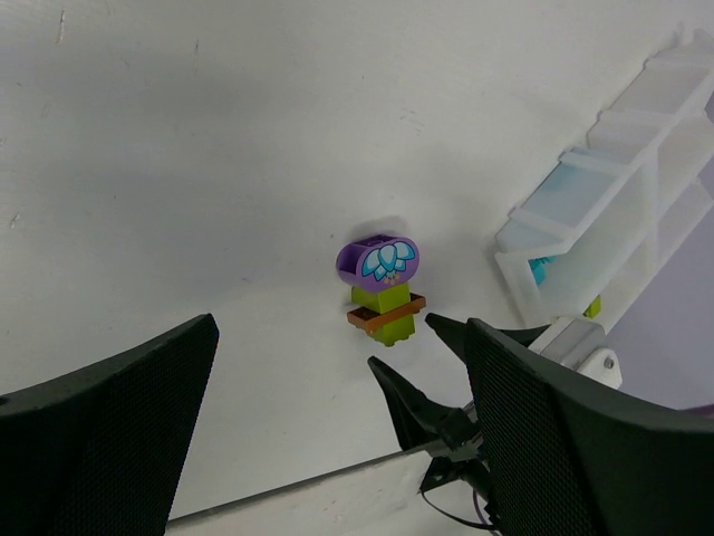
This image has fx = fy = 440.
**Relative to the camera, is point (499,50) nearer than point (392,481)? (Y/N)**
Y

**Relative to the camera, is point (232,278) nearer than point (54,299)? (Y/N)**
N

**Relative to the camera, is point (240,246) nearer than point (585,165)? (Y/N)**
Y

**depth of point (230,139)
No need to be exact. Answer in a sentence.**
In camera coordinates, point (230,139) has a depth of 28 centimetres.

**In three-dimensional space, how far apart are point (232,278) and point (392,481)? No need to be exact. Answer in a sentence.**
The Euclidean distance from point (232,278) to point (392,481) measures 40 centimetres.

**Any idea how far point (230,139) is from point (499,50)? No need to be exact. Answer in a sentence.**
Measured in 3D, the distance from point (230,139) to point (499,50) is 25 centimetres.

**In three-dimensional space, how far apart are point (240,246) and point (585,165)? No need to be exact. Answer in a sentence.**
Going straight from point (240,246) to point (585,165) covers 38 centimetres.

